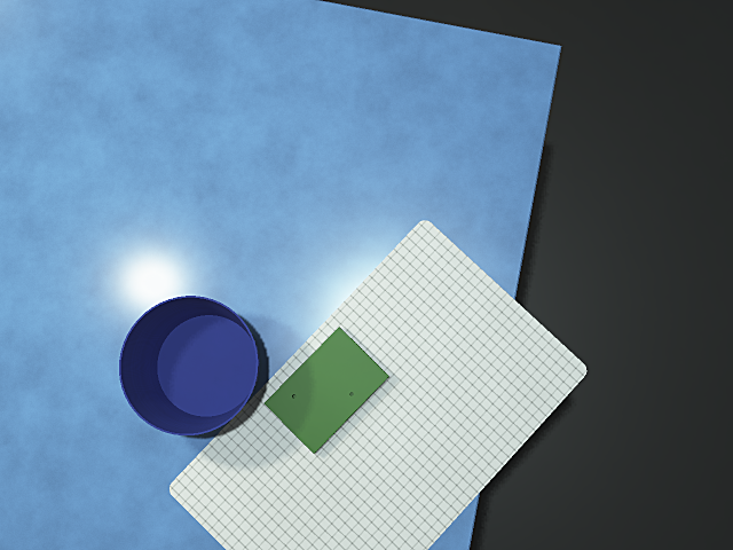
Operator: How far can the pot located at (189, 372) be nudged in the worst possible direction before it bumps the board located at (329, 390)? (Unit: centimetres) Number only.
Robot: 2.0
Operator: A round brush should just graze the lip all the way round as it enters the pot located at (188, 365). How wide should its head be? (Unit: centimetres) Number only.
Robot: 16.0
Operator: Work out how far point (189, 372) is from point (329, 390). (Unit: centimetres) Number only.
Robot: 18.3
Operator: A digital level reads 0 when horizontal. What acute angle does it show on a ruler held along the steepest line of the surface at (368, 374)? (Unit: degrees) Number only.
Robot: 0
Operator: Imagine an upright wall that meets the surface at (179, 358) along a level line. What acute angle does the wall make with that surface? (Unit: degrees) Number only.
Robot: 90
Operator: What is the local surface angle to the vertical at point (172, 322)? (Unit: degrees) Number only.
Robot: 11
